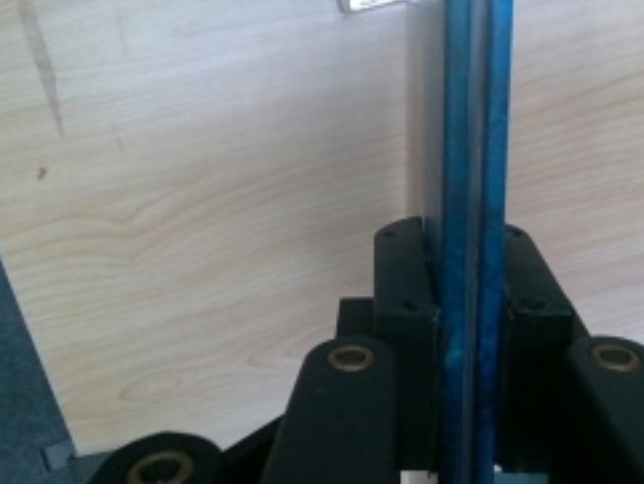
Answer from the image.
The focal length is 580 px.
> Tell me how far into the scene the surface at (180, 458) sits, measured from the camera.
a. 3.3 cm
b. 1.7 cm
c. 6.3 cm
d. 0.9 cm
c
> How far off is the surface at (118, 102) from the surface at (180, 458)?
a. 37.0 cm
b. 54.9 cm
a
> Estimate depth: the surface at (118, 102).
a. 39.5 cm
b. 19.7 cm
a
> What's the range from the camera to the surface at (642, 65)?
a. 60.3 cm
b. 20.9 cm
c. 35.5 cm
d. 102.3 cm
c
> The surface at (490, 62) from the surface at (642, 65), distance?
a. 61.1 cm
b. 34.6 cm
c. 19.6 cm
b
